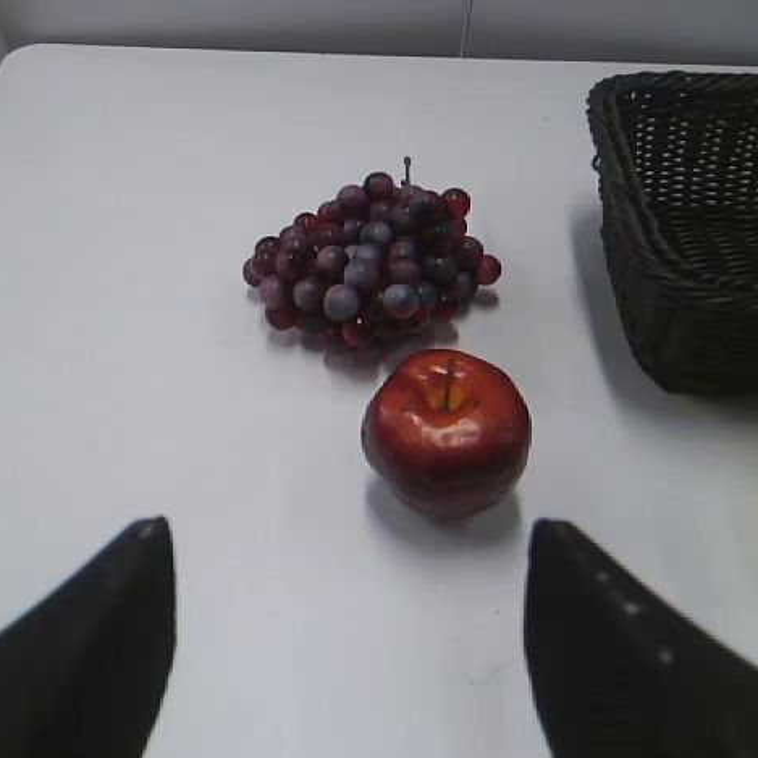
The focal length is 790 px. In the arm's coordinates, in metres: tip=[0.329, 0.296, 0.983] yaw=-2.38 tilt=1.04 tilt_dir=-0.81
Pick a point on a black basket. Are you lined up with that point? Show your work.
Black basket: pixel (655, 259)
Where the gripper would land if it went straight down: below the image
Error right in the image ~ 0.141 m
Error up in the image ~ 0.211 m
Image right, in the arm's axes = (cos(yaw), sin(yaw)) = (cos(-2.38), sin(-2.38)) = (-0.724, -0.690)
Image up, in the arm's axes = (-sin(yaw), cos(yaw)) = (0.690, -0.724)
Move = error right * image right + error up * image up = 0.141 * (-0.724, -0.690) + 0.211 * (0.690, -0.724) = (0.044, -0.250) m
Target = tip + move = (0.329, 0.296) + (0.044, -0.250) = (0.373, 0.046) m
Distance to move = sqrt(0.044**2 + (-0.250)**2) = 0.254 m
Lined up (within 0.02 m)? 0.254 >= 0.02, so no
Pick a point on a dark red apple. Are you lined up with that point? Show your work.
Dark red apple: pixel (446, 430)
Where the gripper would land if it went straight down: below the image
Error right in the image ~ 0.044 m
Error up in the image ~ 0.128 m
Image right, in the arm's axes = (cos(yaw), sin(yaw)) = (cos(-2.38), sin(-2.38)) = (-0.724, -0.690)
Image up, in the arm's axes = (-sin(yaw), cos(yaw)) = (0.690, -0.724)
Move = error right * image right + error up * image up = 0.044 * (-0.724, -0.690) + 0.128 * (0.690, -0.724) = (0.056, -0.123) m
Target = tip + move = (0.329, 0.296) + (0.056, -0.123) = (0.385, 0.173) m
Distance to move = sqrt(0.056**2 + (-0.123)**2) = 0.135 m
Lined up (within 0.02 m)? 0.135 >= 0.02, so no
